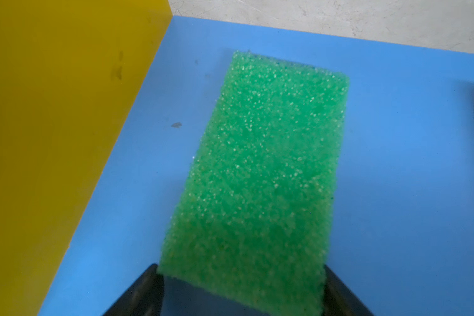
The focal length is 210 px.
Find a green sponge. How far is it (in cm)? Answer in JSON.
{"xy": [246, 245], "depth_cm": 8.6}
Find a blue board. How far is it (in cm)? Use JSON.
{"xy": [420, 255], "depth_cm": 10.0}
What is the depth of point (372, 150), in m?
0.121
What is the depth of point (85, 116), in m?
0.105
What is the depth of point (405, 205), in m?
0.109
